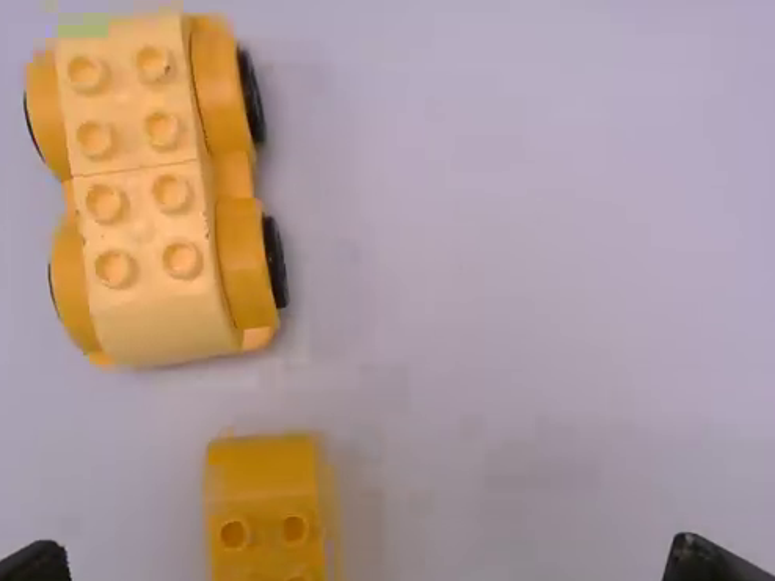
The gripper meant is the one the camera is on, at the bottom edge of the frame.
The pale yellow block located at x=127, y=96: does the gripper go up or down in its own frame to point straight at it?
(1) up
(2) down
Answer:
1
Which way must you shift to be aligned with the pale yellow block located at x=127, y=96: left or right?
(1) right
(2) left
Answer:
2
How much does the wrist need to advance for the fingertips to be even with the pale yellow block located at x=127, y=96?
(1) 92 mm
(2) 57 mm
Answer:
1
